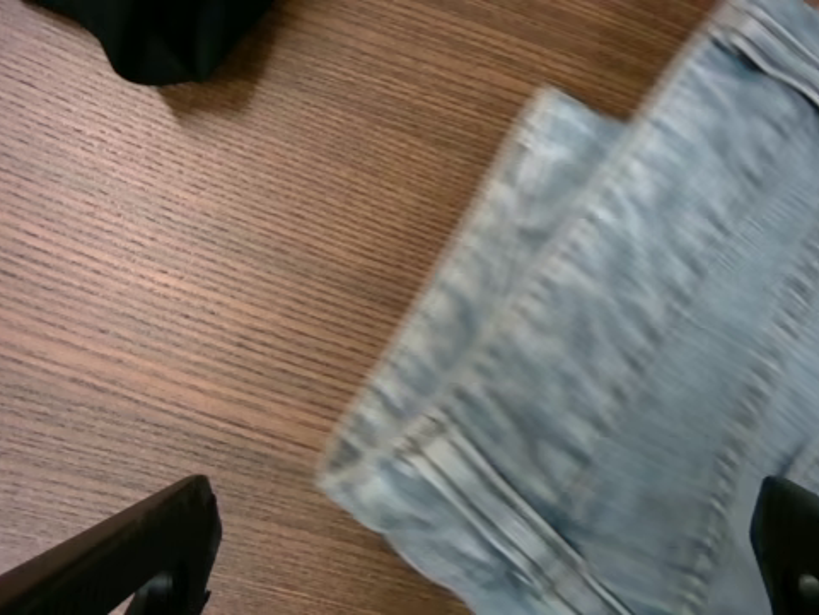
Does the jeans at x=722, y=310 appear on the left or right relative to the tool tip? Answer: right
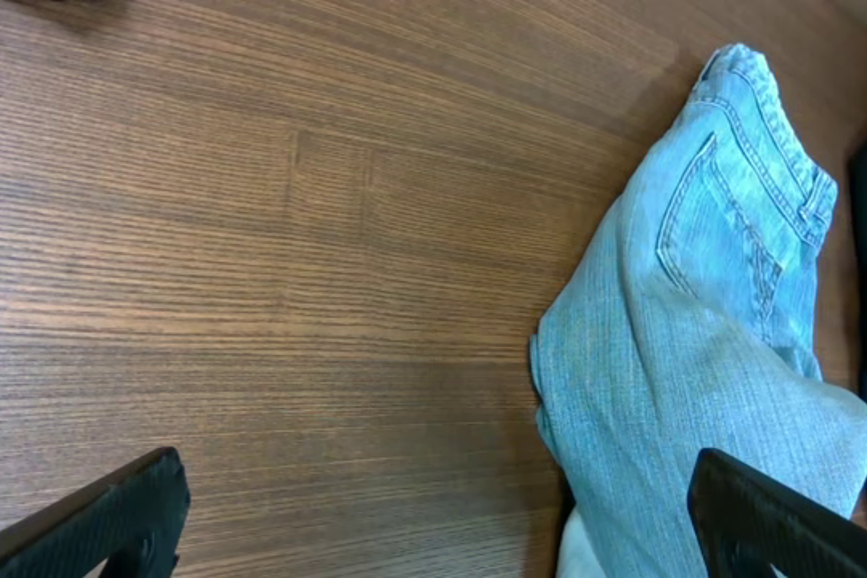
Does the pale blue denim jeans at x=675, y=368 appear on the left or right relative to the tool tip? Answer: right
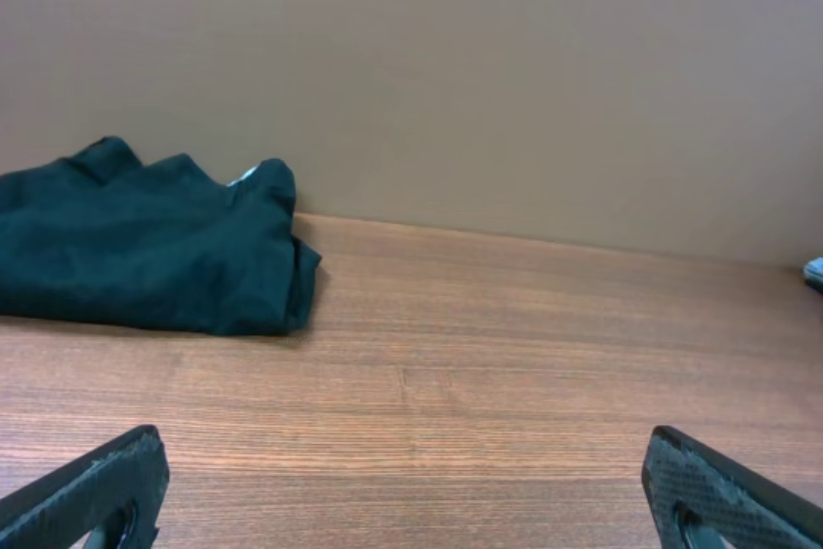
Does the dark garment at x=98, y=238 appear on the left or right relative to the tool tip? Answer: left
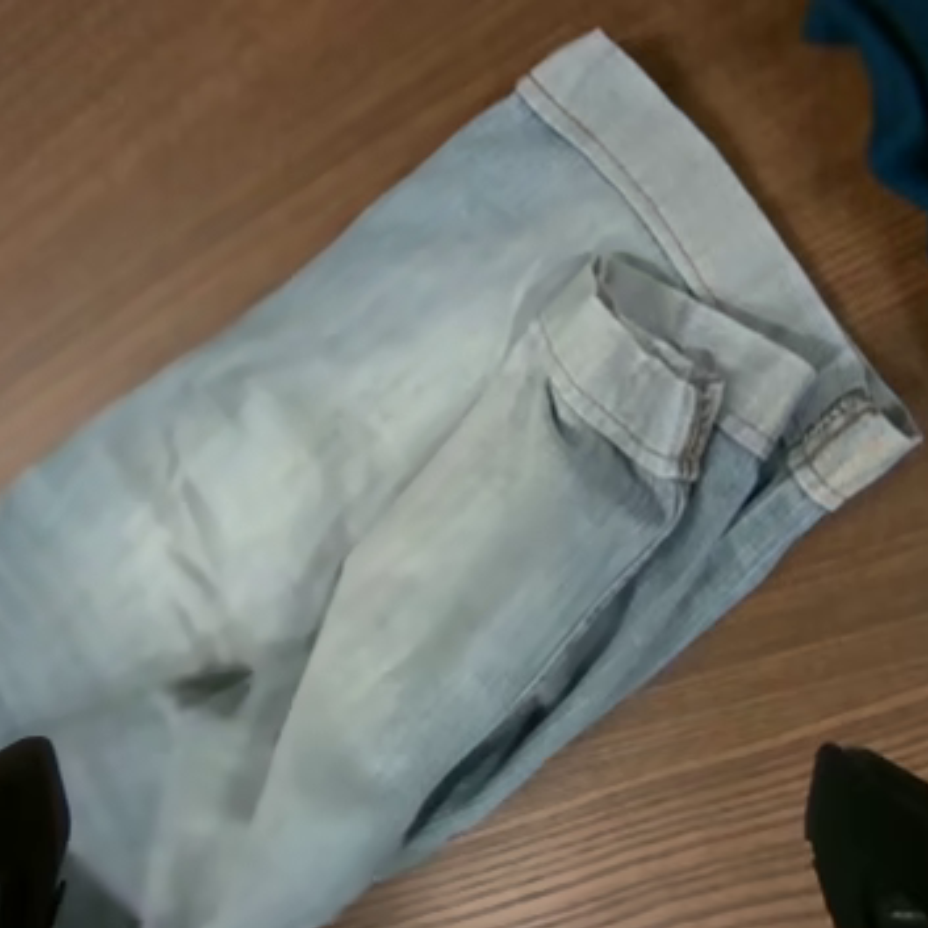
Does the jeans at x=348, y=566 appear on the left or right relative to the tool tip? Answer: left
